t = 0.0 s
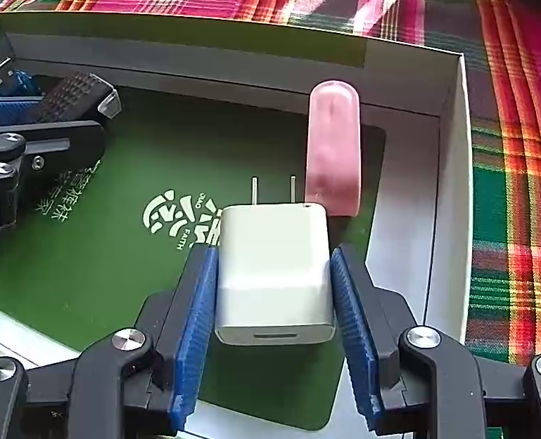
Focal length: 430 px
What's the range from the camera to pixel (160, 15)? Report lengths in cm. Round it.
~17cm.
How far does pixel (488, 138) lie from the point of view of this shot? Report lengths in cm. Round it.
~17cm.
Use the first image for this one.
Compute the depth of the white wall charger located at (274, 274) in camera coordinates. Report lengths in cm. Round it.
~12cm.
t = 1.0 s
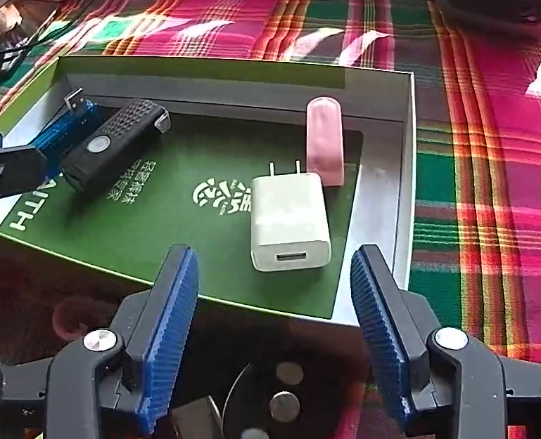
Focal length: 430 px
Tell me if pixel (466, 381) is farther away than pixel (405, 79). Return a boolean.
False
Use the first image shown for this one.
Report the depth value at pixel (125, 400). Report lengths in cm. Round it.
~7cm.
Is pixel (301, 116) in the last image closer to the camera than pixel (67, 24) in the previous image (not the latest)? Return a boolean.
False
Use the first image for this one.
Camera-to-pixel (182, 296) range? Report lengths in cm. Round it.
~10cm.
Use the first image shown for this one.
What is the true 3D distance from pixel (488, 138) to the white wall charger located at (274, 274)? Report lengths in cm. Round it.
~12cm.
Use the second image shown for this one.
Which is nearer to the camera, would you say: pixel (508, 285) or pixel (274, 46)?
Pixel (508, 285).
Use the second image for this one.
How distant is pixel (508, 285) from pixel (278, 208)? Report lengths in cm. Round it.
~11cm.
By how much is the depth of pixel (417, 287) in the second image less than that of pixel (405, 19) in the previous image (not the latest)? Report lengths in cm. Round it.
3cm.
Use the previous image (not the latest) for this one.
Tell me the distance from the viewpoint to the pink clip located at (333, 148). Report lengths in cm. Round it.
~14cm.
